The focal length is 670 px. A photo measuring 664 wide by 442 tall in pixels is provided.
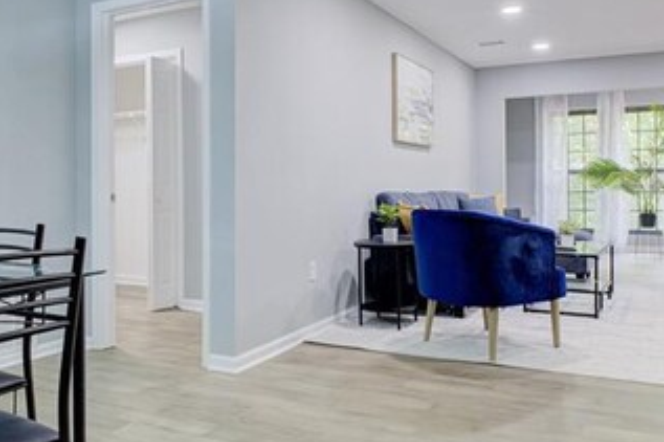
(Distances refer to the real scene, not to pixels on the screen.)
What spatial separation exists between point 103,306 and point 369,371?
1769mm

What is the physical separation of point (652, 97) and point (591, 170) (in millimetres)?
2640

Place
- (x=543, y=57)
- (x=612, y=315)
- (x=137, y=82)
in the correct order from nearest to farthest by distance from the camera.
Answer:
(x=612, y=315) → (x=137, y=82) → (x=543, y=57)

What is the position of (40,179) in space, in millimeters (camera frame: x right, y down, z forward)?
(-1778, -251, 4000)

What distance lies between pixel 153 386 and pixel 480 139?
660cm

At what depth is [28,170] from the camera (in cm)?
392

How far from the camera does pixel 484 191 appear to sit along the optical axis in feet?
29.4

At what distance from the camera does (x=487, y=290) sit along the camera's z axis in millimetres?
3750

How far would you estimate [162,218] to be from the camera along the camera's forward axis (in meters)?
5.83

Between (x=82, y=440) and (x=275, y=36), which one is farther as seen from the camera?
(x=275, y=36)

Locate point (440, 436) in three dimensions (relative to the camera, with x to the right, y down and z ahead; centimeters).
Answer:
(43, 86, 263)

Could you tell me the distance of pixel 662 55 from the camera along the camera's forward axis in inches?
315

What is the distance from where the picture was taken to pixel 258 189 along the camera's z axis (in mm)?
3939

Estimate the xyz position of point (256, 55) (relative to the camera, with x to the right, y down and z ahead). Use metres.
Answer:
(-0.45, -0.95, 3.92)

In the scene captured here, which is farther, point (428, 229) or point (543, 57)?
point (543, 57)

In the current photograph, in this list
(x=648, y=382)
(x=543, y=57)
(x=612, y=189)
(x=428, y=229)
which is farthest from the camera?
(x=612, y=189)

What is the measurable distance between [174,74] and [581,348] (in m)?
3.96

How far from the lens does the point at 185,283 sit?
232 inches

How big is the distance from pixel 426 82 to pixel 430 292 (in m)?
3.27

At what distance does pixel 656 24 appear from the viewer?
6.62 meters

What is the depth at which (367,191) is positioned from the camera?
5438mm

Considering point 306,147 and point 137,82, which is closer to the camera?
point 306,147

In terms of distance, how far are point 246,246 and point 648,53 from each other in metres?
6.26
